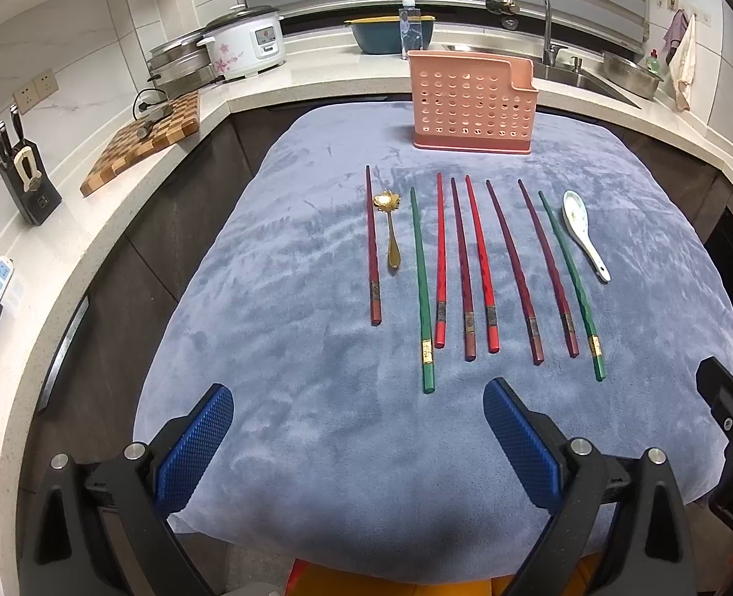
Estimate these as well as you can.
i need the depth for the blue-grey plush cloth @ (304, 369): 23.2 cm
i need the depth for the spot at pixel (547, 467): 6.3 cm
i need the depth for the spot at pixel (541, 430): 7.6 cm
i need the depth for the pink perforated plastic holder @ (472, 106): 35.2 cm
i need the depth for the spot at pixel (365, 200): 34.6 cm
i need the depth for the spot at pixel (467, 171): 36.6 cm
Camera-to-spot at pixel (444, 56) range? 30.2 cm
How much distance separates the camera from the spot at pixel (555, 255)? 27.2 cm
